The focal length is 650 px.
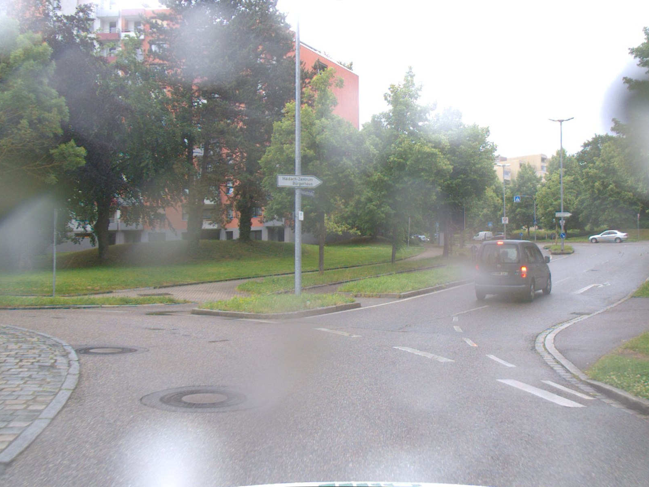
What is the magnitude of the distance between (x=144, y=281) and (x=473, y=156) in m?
26.7

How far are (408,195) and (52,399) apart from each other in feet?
119

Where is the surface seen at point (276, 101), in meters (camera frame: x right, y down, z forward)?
(-3.46, -9.78, 47.31)

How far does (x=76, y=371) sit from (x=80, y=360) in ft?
1.96

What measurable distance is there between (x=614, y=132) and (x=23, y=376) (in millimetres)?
21885

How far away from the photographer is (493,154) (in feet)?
161

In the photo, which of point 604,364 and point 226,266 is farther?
point 226,266

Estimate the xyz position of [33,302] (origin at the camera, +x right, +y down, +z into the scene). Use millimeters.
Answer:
(-9647, 1866, 21921)

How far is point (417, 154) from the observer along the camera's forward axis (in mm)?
37550

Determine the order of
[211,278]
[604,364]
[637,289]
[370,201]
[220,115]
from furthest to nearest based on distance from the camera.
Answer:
[220,115] → [370,201] → [211,278] → [637,289] → [604,364]

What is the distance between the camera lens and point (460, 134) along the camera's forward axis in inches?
1851

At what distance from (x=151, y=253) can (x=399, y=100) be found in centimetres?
1935

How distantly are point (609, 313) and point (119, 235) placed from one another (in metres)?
67.8

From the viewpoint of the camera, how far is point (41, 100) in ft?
74.2

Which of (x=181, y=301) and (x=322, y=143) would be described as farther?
(x=322, y=143)

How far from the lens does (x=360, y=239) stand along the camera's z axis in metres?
78.5

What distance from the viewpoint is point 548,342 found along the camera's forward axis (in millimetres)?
11517

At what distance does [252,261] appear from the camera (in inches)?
1681

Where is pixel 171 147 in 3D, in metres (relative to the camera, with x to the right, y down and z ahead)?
(-9.27, -5.53, 39.90)

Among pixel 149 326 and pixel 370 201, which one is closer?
pixel 149 326

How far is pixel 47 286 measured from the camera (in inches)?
1049

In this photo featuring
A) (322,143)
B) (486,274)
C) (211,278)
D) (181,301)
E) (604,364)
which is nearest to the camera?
(604,364)

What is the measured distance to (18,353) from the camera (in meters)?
8.59
